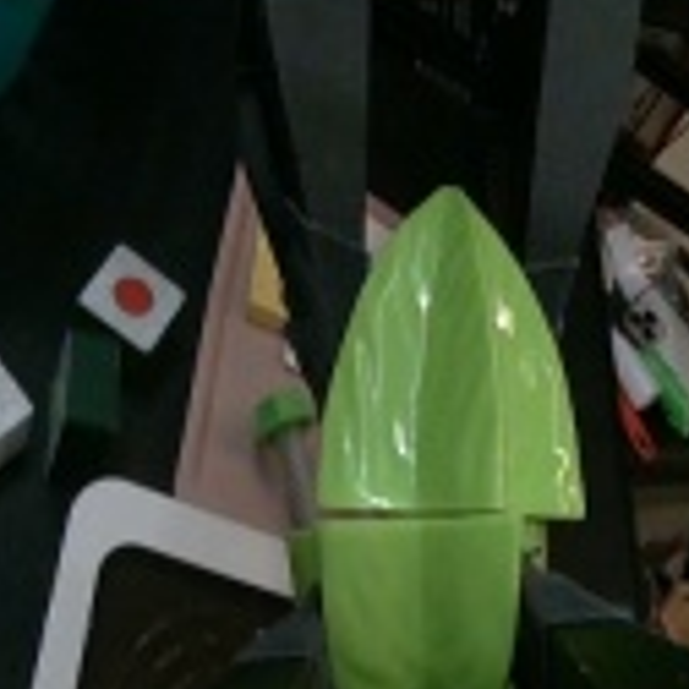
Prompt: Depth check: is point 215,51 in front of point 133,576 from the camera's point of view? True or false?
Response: False.

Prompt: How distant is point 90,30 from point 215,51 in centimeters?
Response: Somewhere around 7.3cm.

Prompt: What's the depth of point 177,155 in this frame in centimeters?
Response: 47.6cm or so.

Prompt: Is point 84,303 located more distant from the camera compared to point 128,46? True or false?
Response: False.

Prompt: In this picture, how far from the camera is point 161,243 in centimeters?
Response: Looks like 44.3cm.

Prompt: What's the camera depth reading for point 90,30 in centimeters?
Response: It's about 49.3cm away.

